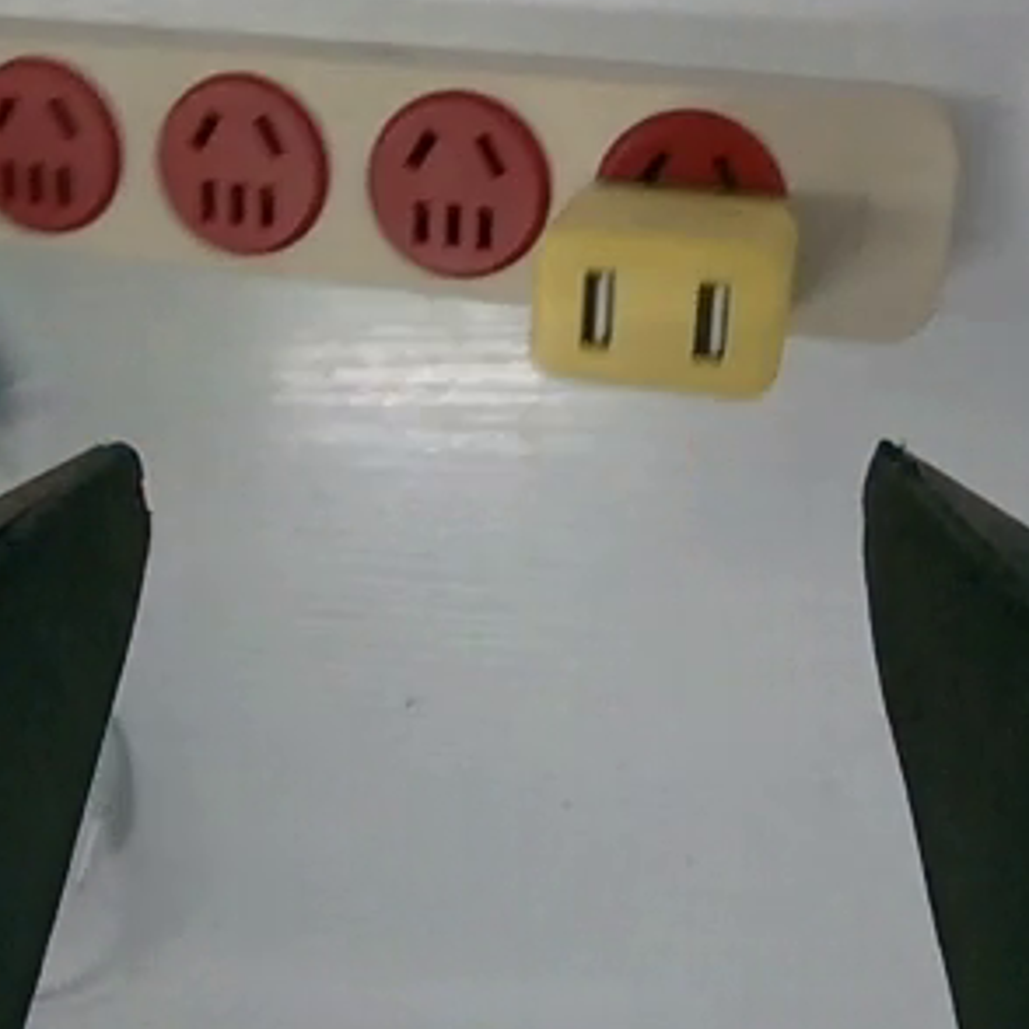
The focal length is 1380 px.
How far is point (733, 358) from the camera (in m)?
0.213
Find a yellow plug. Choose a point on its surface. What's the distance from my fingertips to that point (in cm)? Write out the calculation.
Where the fingertips would meet: pixel (496, 486), depth ≈ 14.9 cm
Yellow plug: pixel (659, 288), depth ≈ 21.3 cm
Forward = object depth - fingertip depth = 21.3 - 14.9 = 6.4 cm
Right of the fingertips ≈ 2.3 cm
Down from the fingertips ≈ -2.3 cm
Straight-line distance = sqrt(forward^2 + right^2 + down^2) = sqrt(6.4^2 + 2.3^2 + (-2.3)^2) = 7.2 cm
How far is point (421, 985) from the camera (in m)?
0.355
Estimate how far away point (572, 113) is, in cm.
25.8
